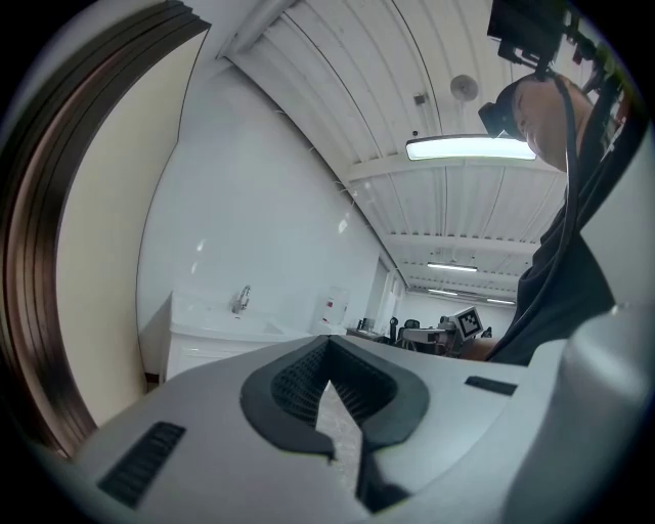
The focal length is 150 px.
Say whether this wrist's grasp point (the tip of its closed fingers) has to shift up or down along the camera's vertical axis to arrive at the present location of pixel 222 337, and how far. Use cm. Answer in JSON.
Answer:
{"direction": "down", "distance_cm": 35.4}

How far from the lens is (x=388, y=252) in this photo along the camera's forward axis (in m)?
3.85

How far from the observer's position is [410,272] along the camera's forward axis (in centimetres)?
508.5

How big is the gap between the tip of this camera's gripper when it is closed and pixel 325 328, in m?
1.73

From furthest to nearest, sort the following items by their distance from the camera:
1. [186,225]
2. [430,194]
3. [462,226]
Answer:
[462,226]
[430,194]
[186,225]

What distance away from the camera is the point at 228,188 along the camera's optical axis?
1.06 m

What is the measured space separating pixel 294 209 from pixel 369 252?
2.08 meters

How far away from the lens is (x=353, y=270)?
2730 millimetres

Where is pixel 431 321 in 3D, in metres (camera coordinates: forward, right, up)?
(4.699, 3.753, -2.145)

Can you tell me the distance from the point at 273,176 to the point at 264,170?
0.11 meters

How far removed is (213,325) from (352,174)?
220.1 centimetres

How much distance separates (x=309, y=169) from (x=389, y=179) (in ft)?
3.71

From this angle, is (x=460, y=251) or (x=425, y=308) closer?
(x=460, y=251)

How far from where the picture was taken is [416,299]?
5.29 meters

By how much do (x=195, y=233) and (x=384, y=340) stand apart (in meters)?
3.28

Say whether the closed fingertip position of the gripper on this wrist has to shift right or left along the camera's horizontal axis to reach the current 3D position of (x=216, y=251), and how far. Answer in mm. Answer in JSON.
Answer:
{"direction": "left", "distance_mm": 878}

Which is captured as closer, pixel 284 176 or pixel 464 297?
pixel 284 176

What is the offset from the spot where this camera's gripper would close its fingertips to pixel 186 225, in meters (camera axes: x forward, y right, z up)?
(0.753, -1.016, 0.318)

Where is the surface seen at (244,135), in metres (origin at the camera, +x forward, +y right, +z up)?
(1.052, -0.748, 1.148)

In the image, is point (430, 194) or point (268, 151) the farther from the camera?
point (430, 194)

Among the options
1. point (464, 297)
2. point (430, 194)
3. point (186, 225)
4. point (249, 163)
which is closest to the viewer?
point (186, 225)

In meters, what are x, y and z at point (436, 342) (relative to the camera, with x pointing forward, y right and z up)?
(0.308, 0.272, -0.199)

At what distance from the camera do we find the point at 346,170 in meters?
1.95

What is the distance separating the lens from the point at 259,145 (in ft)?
3.89

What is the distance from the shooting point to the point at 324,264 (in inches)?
82.51

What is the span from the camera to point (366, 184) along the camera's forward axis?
220.4cm

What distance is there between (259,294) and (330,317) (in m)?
0.86
